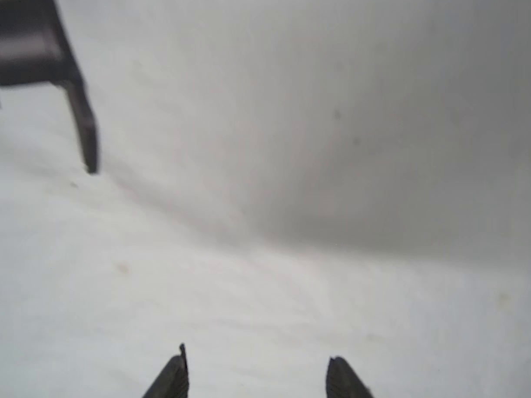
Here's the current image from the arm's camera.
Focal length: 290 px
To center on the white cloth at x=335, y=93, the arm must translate right.
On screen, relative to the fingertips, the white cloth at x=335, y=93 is higher.
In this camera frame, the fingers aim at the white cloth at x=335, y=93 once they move up.
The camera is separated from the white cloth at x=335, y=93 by 12.3 centimeters.
